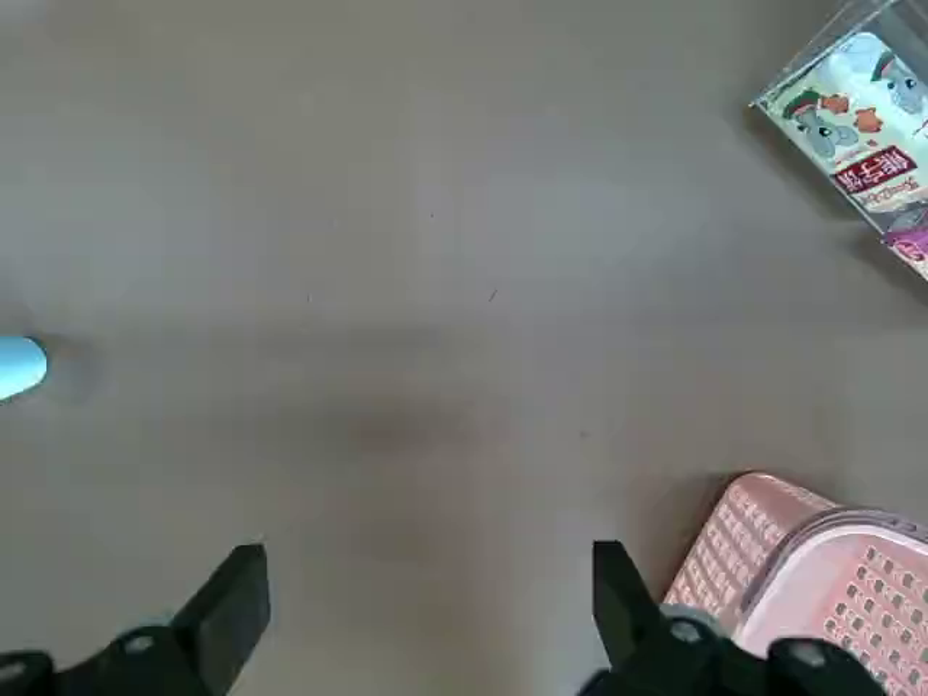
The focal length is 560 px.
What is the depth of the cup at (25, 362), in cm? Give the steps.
Actual span ≈ 6.1 cm
Endpoints: (25, 337), (25, 393)
Span in the image = 393 - 337 = 56 px
Depth = focal length × actual span / span in the image = 560 × 6.1 / 56 = 61.0 cm
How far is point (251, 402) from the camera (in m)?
0.608
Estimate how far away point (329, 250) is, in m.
0.579
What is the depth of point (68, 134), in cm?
57.3
